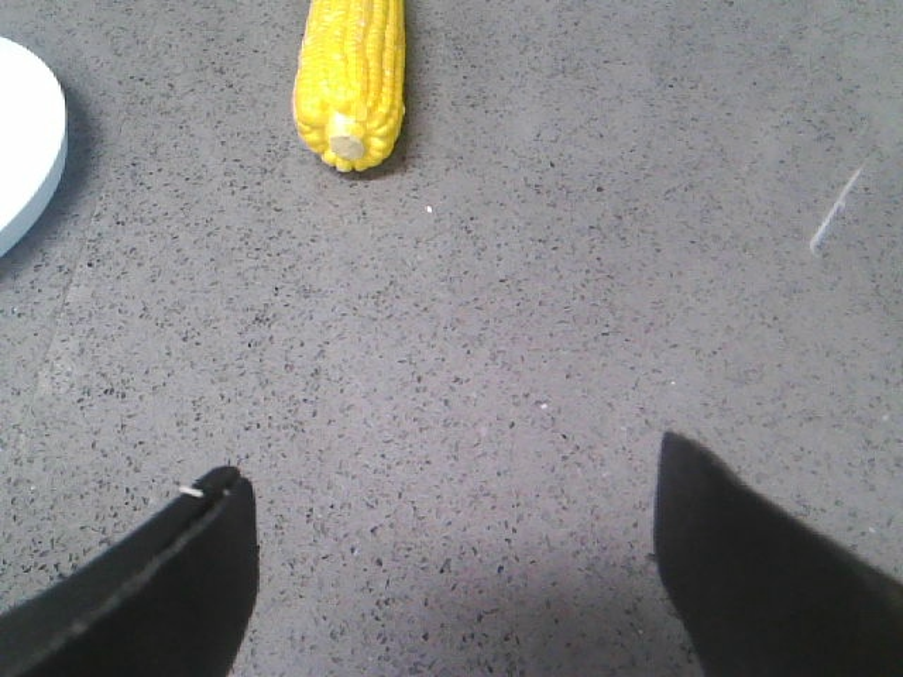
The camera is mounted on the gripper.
Counting only the direction the gripper points, the corn is ahead of the jaw tips by 22.6 cm.
The left/right displacement of the corn relative to the tool tip is 4.8 cm to the left.
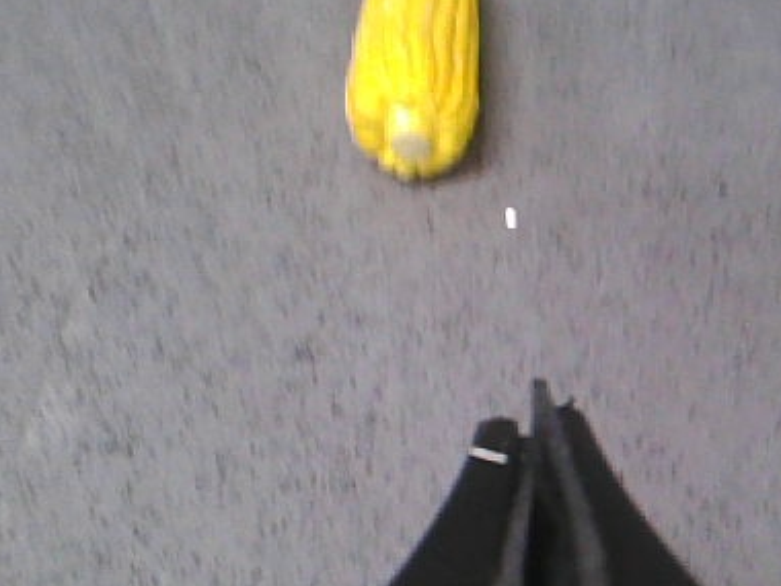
Counting only the direction the gripper points, the corn is ahead of the jaw tips by 26.7 cm.
The left/right displacement of the corn relative to the tool tip is 4.4 cm to the left.
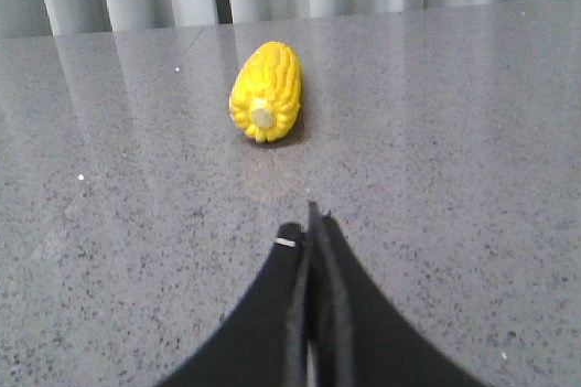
Counting only the direction the gripper points, the corn is ahead of the jaw tips by 25.6 cm.
The left/right displacement of the corn relative to the tool tip is 3.0 cm to the left.
